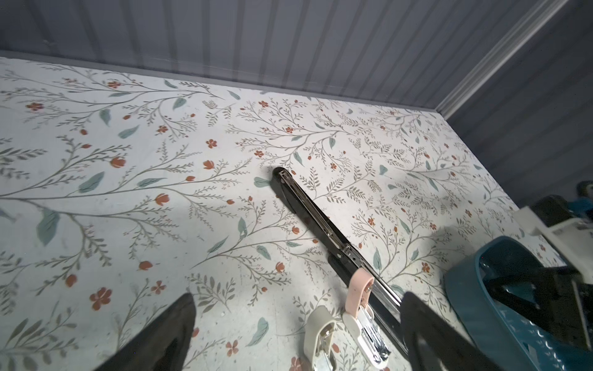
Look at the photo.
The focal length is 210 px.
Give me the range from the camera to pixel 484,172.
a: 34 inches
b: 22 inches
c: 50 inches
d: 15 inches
b
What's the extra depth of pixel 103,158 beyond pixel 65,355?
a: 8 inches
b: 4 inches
b
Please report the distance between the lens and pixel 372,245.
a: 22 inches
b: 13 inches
b
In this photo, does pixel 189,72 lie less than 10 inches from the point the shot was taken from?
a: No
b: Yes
a
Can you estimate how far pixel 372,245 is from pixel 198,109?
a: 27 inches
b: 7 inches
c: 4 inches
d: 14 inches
d
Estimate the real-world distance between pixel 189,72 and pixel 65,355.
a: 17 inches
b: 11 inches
a
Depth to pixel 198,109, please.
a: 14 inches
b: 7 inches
a
